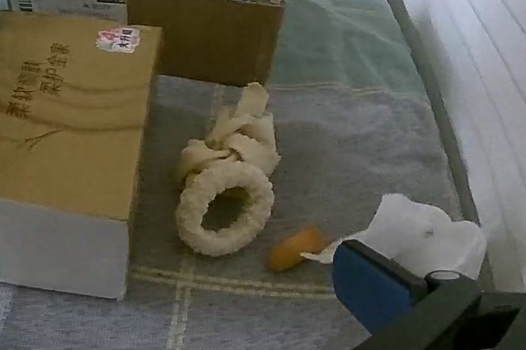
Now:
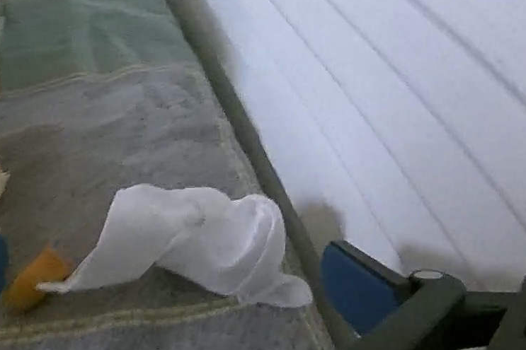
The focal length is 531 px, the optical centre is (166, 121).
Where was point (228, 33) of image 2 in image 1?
[458, 76]
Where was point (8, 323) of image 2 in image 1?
[265, 278]
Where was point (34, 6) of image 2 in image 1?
[293, 8]
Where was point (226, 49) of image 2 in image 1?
[454, 89]
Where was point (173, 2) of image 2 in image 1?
[407, 32]
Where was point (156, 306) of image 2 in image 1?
hidden
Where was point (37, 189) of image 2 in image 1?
[300, 176]
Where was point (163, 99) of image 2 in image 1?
[402, 122]
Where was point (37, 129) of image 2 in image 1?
[301, 124]
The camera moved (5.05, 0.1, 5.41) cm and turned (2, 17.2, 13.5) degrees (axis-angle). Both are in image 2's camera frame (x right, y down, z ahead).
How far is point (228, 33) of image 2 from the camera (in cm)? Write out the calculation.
Same point in image 1: (458, 76)
Lens distortion: too large to triangulate
Depth ≈ 33.3 cm
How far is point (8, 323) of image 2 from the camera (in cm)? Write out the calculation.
Same point in image 1: (265, 278)
Lens distortion: too large to triangulate
Depth ≈ 18.1 cm
